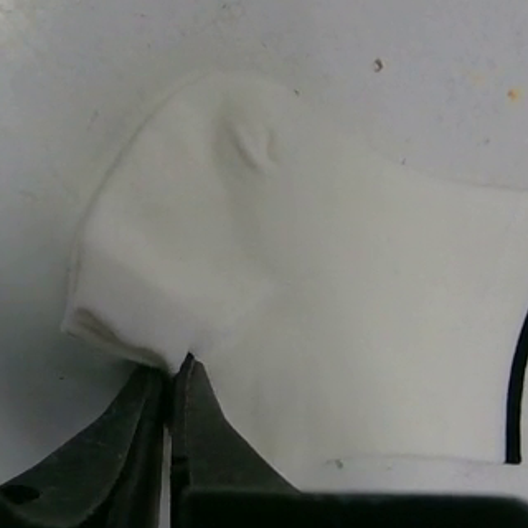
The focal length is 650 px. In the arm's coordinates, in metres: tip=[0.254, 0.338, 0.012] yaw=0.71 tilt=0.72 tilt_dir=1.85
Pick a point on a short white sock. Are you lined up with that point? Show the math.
Short white sock: at (370, 307)
Going straight down, the gripper lands at: (166, 371)
Gap right in the picture: about 0.056 m
Gap up in the picture: about 0.011 m
Picture right, in the arm's axes = (cos(yaw), sin(yaw)) = (cos(0.71), sin(0.71)) = (0.758, 0.652)
Picture up, in the arm's axes = (-sin(yaw), cos(yaw)) = (-0.652, 0.758)
Move = gap right * picture right + gap up * picture up = 0.056 * (0.758, 0.652) + 0.011 * (-0.652, 0.758) = (0.035, 0.045) m
Goal = tip + move = (0.254, 0.338) + (0.035, 0.045) = (0.289, 0.383) m
Distance to move = sqrt(0.035^2 + 0.045^2) = 0.057 m
Lined up (within 0.02 m)? 0.057 >= 0.02, so no
